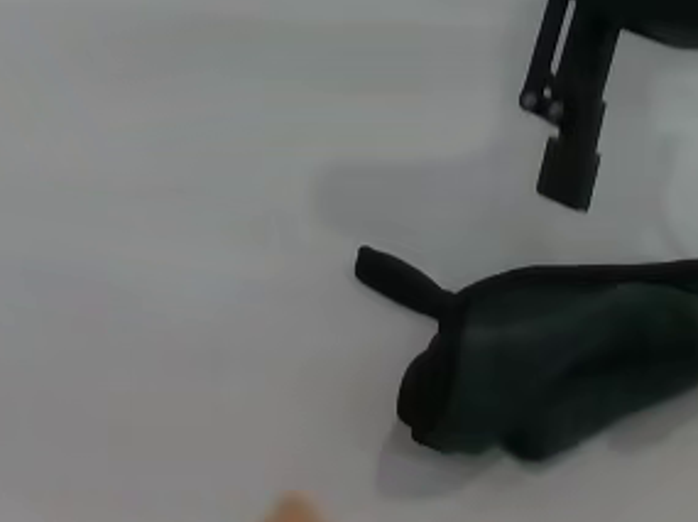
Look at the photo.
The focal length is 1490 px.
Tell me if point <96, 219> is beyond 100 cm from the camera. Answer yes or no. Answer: No.
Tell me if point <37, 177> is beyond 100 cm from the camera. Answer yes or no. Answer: No.
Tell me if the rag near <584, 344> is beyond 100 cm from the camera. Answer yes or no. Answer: No.
